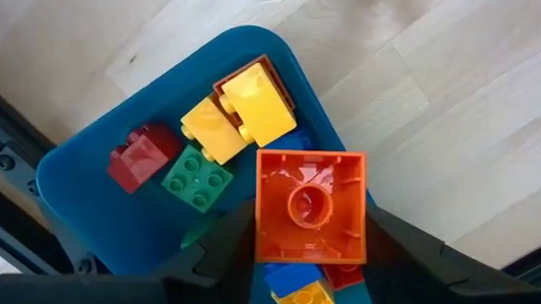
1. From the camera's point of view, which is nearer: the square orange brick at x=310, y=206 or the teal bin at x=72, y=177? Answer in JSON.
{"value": "square orange brick"}
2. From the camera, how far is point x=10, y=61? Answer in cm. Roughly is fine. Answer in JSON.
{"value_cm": 19}
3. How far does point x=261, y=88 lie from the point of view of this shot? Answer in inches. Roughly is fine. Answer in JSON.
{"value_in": 5}
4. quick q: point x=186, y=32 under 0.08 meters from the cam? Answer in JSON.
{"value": false}
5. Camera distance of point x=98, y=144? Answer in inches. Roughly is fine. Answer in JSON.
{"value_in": 7}
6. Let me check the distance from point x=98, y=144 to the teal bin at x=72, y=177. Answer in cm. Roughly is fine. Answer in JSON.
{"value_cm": 2}
